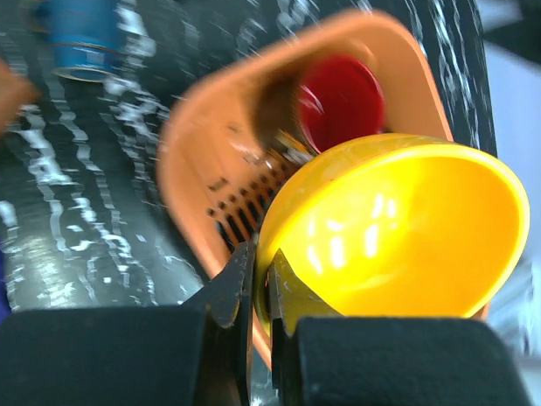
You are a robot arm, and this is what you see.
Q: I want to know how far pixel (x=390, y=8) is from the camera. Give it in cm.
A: 51.4 cm
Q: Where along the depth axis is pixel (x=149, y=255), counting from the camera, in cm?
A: 40.3 cm
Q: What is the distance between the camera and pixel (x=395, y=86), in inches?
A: 14.0 in
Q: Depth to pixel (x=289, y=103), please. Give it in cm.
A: 33.0 cm
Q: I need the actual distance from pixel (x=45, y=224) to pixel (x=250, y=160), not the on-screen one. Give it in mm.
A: 235 mm
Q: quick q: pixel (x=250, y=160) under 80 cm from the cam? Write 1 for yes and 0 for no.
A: 1
